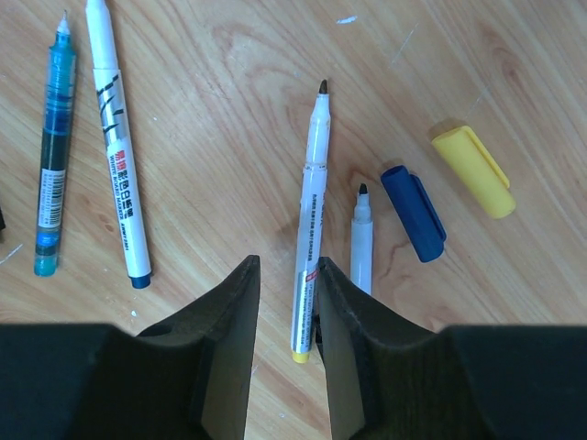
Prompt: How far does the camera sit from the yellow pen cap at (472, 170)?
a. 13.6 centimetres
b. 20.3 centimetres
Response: a

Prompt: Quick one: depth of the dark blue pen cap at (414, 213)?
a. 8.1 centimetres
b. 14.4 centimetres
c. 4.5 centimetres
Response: b

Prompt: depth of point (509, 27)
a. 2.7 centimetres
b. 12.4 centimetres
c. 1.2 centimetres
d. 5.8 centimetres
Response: b

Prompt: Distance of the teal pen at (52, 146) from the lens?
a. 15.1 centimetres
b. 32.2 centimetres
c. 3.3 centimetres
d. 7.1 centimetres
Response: a

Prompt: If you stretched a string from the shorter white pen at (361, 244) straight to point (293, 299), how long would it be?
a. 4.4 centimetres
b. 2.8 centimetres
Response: a

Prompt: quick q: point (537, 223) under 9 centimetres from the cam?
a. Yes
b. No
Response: b

